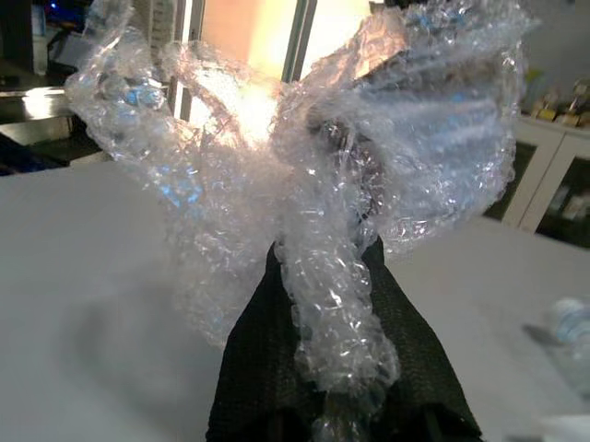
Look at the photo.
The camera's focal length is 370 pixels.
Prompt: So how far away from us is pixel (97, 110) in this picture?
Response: approx. 5.0 in

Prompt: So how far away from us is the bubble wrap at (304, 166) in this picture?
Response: approx. 3.6 in

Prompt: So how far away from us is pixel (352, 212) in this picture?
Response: approx. 3.3 in

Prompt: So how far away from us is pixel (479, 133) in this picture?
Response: approx. 4.3 in

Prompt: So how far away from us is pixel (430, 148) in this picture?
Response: approx. 4.0 in

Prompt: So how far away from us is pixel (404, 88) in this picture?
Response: approx. 3.9 in

